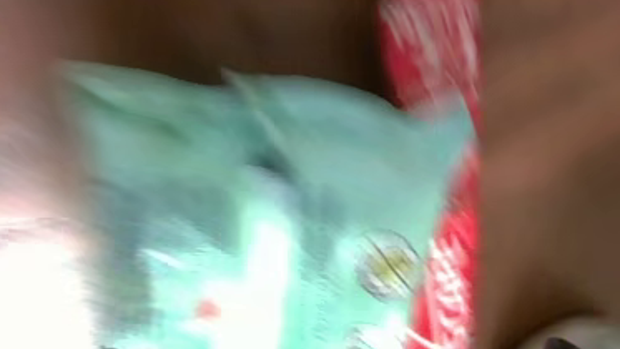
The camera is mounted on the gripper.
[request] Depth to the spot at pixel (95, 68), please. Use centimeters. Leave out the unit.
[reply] 11.9
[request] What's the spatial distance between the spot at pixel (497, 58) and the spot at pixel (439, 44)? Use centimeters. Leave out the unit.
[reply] 2.5
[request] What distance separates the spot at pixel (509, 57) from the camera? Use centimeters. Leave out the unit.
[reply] 14.3
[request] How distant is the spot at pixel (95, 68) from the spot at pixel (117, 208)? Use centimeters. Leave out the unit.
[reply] 3.2
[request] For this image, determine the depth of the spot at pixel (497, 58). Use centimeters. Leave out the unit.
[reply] 14.2
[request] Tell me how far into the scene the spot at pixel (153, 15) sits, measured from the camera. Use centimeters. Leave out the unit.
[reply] 11.9
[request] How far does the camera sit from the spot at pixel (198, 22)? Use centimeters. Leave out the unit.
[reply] 12.2
